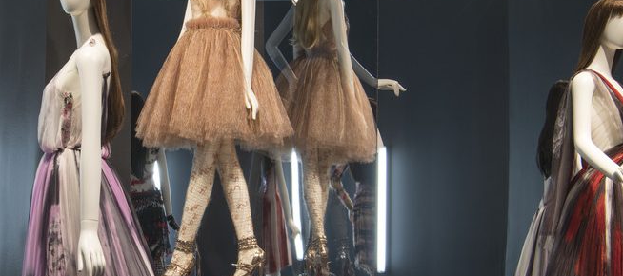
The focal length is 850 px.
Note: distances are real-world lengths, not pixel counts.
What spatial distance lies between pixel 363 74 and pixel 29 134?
1446mm

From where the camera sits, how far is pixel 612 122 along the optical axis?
11.1ft

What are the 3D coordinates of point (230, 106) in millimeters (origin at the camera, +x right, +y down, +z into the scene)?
(-310, -120, 3194)

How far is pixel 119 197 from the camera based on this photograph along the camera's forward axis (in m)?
2.58

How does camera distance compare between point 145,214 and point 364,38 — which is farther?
point 145,214

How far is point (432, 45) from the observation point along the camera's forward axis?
24.5 feet

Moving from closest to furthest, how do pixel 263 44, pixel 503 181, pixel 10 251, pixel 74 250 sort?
pixel 74 250
pixel 10 251
pixel 263 44
pixel 503 181

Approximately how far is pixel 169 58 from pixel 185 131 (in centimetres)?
42

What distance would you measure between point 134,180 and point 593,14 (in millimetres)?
2344

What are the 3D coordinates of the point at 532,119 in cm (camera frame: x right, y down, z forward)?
(167, -14, 678)

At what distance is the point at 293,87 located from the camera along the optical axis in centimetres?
377

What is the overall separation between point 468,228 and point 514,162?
2.30ft

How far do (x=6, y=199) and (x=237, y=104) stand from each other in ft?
3.42

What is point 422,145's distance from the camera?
7.47 meters

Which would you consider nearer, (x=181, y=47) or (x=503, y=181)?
(x=181, y=47)

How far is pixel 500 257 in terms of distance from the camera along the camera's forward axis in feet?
23.2

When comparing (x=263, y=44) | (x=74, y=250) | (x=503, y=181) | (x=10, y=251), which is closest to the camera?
(x=74, y=250)

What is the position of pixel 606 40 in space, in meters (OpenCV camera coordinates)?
(1.14, -0.38, 3.50)

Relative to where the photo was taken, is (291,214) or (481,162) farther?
(481,162)

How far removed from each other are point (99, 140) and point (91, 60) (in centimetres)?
25

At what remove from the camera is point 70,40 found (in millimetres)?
3167

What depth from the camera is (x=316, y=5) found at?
3752 millimetres

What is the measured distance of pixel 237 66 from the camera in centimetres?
330
